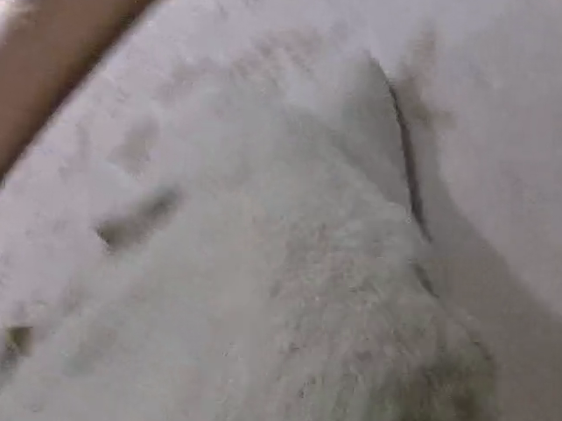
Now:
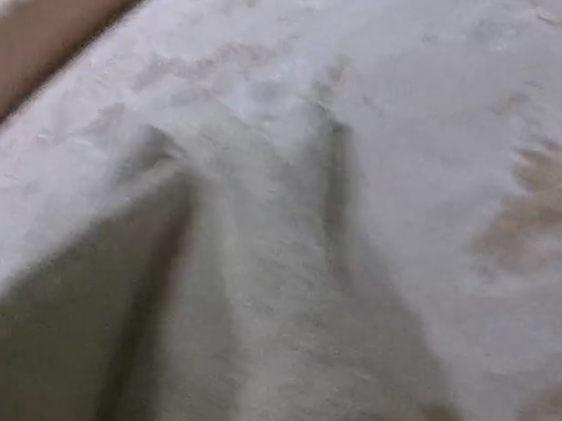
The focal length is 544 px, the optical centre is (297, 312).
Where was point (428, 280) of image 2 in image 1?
out of view
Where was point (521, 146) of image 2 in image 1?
out of view
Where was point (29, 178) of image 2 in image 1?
[56, 215]
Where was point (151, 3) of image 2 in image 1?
[162, 6]
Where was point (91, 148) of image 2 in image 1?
[124, 174]
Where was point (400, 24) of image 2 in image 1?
out of view
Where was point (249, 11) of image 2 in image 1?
out of view
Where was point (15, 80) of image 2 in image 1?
[25, 110]
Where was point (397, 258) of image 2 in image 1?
out of view
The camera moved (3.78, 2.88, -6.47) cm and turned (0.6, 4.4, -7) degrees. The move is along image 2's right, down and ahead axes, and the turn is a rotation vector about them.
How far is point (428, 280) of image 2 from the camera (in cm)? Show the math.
Match in image 1: out of view, so can't triangulate
Estimated depth ~ 21.4 cm
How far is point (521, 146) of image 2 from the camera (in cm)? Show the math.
Match in image 1: out of view, so can't triangulate
Estimated depth ~ 22.3 cm
